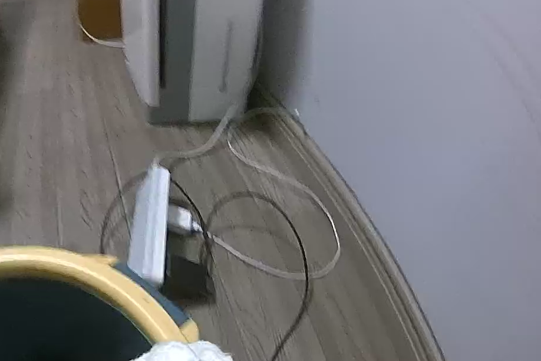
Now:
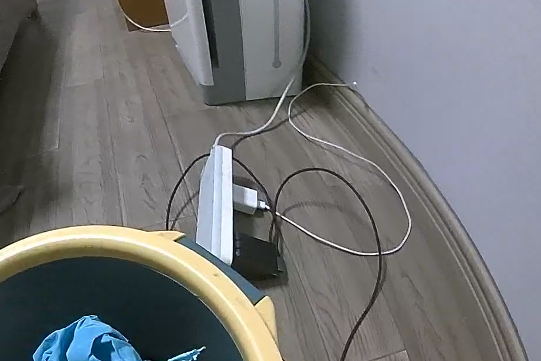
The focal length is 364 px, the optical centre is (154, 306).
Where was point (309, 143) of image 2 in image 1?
[245, 167]
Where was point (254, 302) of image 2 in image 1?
[180, 325]
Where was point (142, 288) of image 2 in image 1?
[78, 308]
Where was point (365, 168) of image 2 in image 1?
[298, 194]
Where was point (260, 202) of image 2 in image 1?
[193, 223]
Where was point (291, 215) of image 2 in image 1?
[222, 237]
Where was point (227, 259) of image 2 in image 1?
[158, 280]
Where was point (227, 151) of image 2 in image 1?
[165, 173]
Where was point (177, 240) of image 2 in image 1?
[112, 265]
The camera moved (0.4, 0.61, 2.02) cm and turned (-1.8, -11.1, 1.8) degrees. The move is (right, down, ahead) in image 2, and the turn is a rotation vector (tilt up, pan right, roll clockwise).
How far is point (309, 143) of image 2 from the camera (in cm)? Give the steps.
Match in image 1: (245, 167)
Lens distortion: too large to triangulate
Depth by eye ≈ 60.3 cm
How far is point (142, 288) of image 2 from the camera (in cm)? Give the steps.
Match in image 1: (78, 308)
Lens distortion: small
Corrected for the turn = (78, 308) rotated by (1.8, 11.1, -1.8) degrees = (149, 298)
Shift in y = 298 - 288 = 10 px
Pixels from centre = 298 - 306 = -8 px
Depth = (focal length · move down - pixels from centre · move ahead) / shift = (364 · 0.61 - (-8) · 2.02) / 10 = (222.04 - (-16.16)) / 10 = 238.2 / 10 = 23.8 cm
